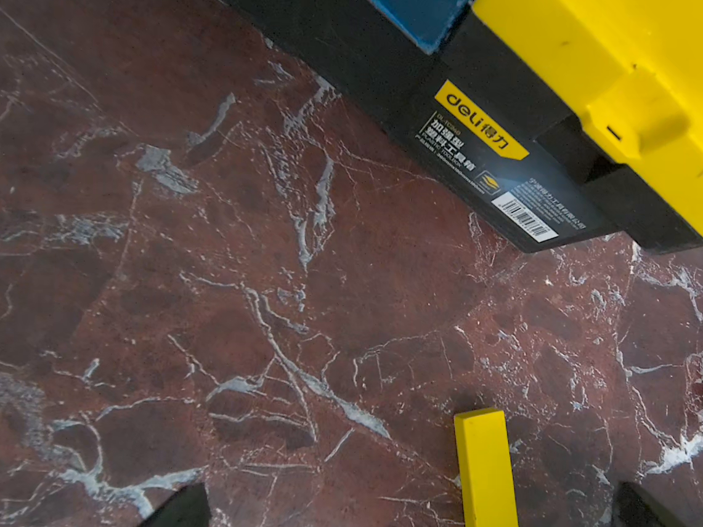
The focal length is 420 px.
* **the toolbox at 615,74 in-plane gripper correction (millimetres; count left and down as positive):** [-70, -79]
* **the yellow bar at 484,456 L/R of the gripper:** right
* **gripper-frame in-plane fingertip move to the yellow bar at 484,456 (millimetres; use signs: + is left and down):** [-46, 120]
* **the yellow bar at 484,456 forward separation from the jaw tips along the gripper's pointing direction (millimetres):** 113
